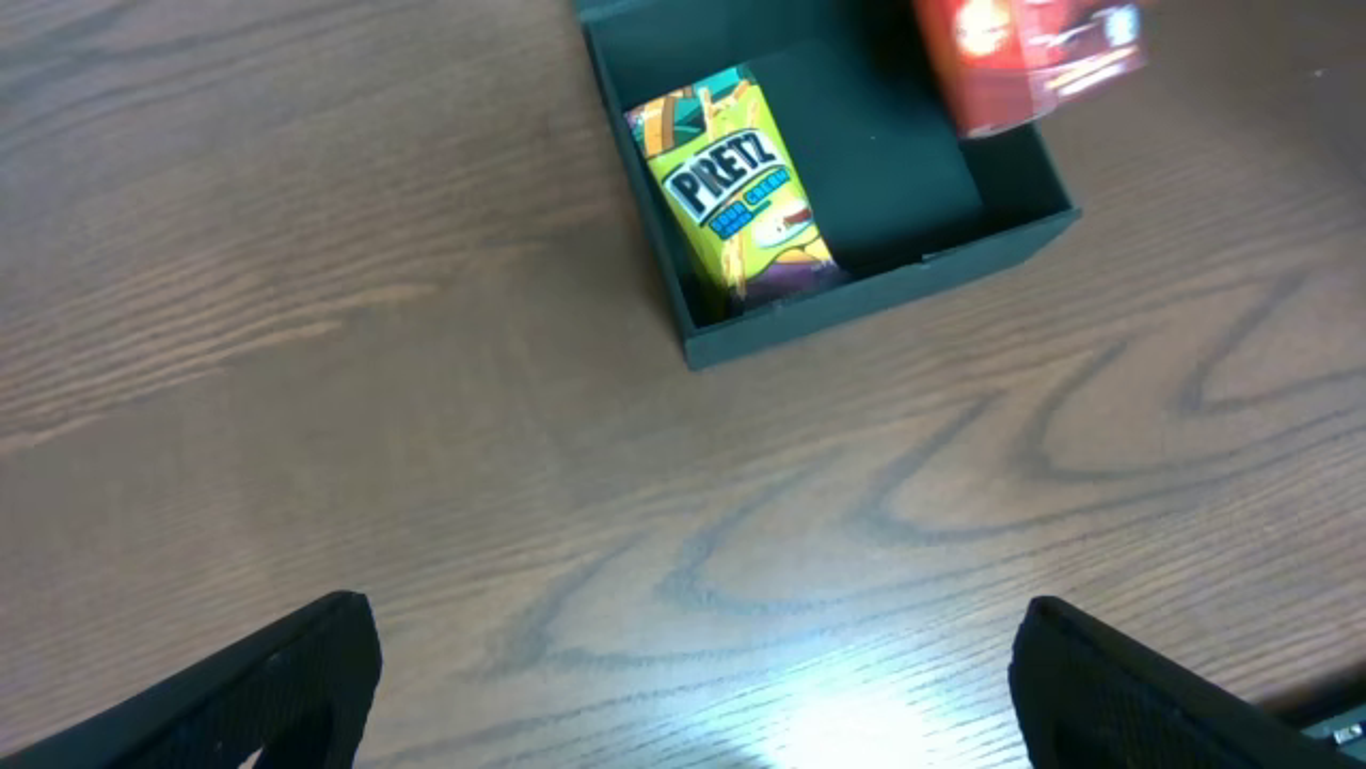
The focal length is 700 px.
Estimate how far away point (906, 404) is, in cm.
39.5
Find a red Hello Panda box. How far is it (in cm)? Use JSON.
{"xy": [1021, 52], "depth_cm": 26.8}
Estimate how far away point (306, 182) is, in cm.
43.8
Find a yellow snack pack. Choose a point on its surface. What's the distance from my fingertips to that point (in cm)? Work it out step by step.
Where the fingertips would meet: at (682, 631), depth ≈ 9.5 cm
Yellow snack pack: at (705, 129), depth ≈ 39.3 cm
Forward = object depth − fingertip depth = 39.3 − 9.5 = 29.8 cm
Right of the fingertips ≈ 1.0 cm
Down from the fingertips ≈ -17.9 cm
Distance = √(forward² + right² + down²) = √(29.8² + 1.0² + (-17.9)²) = 34.8 cm
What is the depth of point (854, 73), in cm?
43.2
